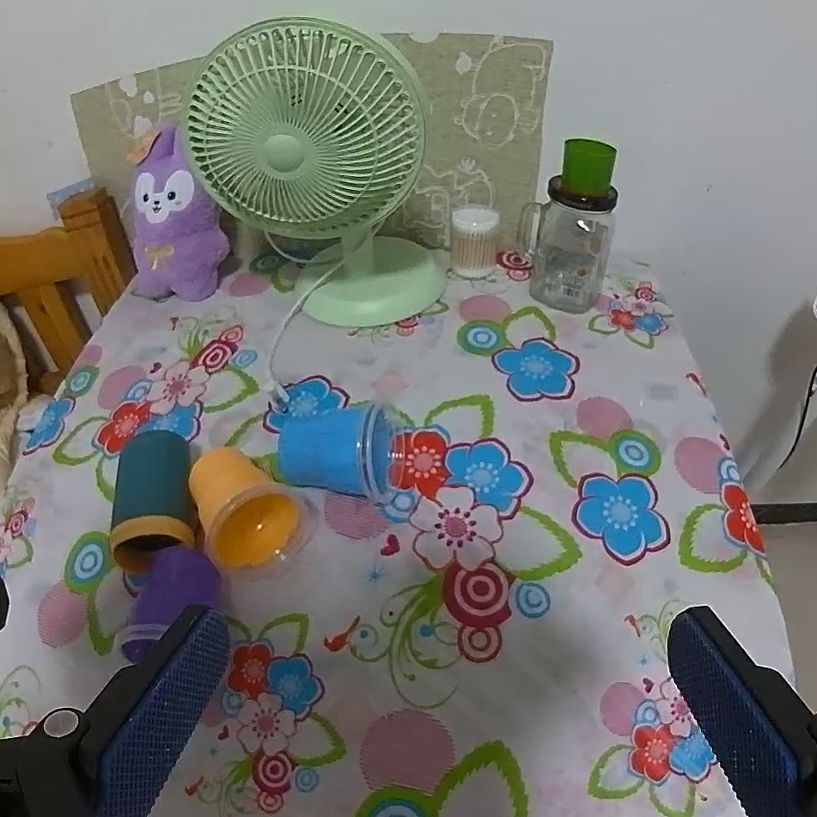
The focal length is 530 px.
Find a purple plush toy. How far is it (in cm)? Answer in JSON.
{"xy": [182, 245], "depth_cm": 53.1}
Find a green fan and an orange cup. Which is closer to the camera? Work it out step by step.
Green fan: pixel (306, 117), depth: about 33.0 cm
Orange cup: pixel (277, 532), depth: about 37.6 cm
Depths: 33.0 < 37.6
Closer to the camera: green fan
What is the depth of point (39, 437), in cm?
44.5
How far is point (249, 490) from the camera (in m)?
0.323
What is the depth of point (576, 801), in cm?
26.9
